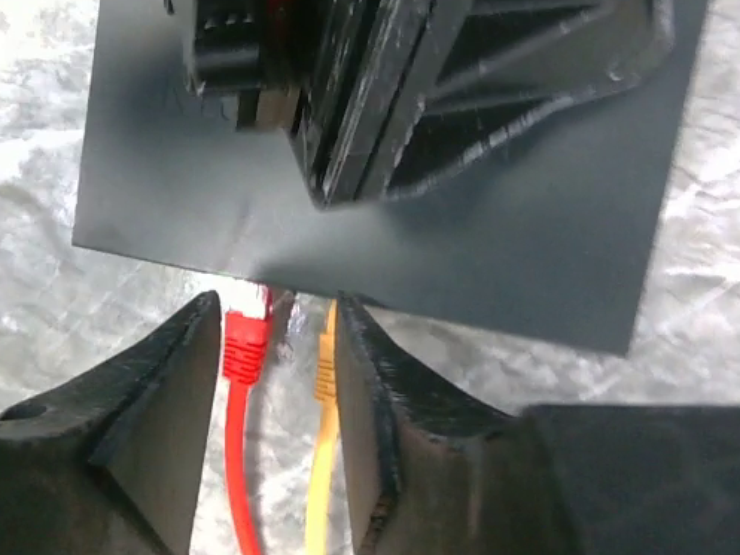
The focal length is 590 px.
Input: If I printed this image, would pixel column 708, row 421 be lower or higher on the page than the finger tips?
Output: Lower
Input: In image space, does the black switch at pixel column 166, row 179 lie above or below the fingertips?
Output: Above
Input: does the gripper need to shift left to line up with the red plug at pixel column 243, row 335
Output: Yes
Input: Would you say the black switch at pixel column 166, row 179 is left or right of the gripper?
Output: Left
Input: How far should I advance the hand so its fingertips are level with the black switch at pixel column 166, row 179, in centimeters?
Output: 4.0 centimeters
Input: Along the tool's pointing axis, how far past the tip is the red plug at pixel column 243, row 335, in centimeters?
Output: 0.9 centimeters
